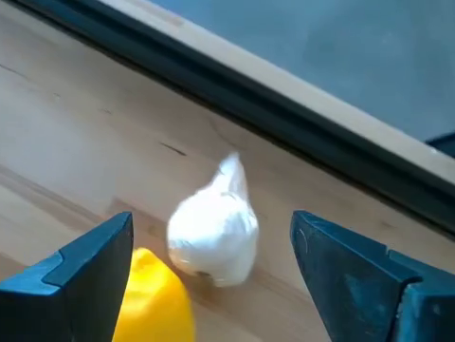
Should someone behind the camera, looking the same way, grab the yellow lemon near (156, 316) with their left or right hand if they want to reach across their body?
right

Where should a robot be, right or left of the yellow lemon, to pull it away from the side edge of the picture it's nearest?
right

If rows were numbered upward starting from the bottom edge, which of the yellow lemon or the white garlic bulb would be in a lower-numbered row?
the yellow lemon

